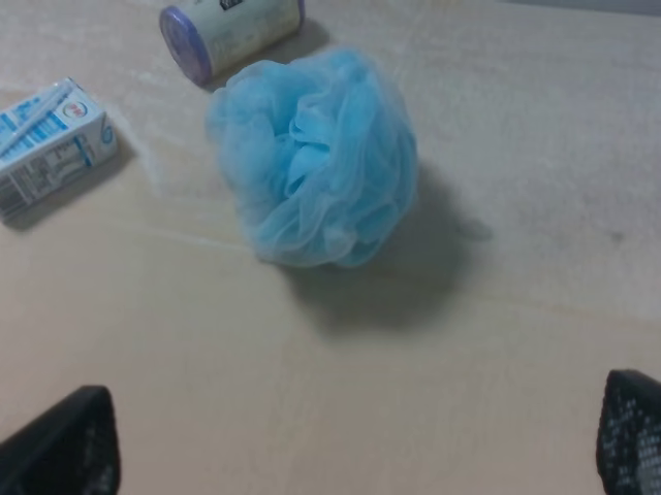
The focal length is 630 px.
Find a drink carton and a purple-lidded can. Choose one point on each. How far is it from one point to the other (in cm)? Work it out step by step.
Drink carton: pixel (46, 144), depth ≈ 47.0 cm
Purple-lidded can: pixel (228, 31), depth ≈ 53.7 cm
Offset across the image ≈ 16.4 cm
Depth offset = 53.7 - 47.0 = 6.7 cm
Distance = sqrt(offset across the image^2 + depth offset^2) = sqrt(16.4^2 + 6.7^2) = 17.7 cm
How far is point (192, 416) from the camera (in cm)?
37.8
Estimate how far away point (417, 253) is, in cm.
44.4
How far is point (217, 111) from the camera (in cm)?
39.9
